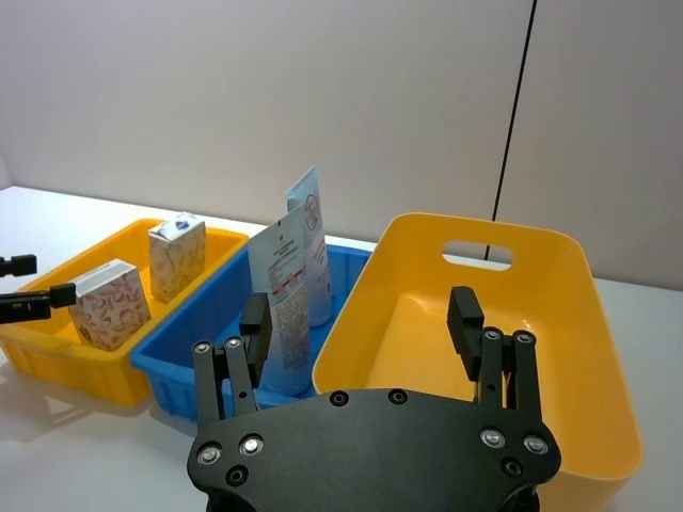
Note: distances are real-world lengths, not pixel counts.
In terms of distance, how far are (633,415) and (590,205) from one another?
376 mm

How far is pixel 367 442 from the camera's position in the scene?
0.107 m

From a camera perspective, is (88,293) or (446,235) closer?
(88,293)

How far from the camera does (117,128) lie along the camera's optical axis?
2.383ft

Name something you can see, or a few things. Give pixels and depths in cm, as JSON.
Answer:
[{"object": "large yellow bin", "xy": [555, 308], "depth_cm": 46.1}]

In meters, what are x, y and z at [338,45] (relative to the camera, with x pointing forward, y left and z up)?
(0.549, 0.006, 0.274)

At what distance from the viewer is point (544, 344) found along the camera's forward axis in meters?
0.465

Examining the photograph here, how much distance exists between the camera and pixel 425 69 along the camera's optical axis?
1.752ft

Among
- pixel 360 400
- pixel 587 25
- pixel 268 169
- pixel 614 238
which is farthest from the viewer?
pixel 268 169

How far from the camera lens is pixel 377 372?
0.438 m

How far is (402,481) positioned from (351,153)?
0.563 metres

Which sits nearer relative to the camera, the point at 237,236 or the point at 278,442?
the point at 278,442

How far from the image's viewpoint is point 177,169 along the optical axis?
2.410 ft

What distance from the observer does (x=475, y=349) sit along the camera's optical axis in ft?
0.508

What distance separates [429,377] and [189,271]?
0.311 metres

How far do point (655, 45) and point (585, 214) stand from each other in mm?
209

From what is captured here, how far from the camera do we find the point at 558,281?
1.501ft

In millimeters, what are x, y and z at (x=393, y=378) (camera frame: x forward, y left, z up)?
(434, -52, -129)
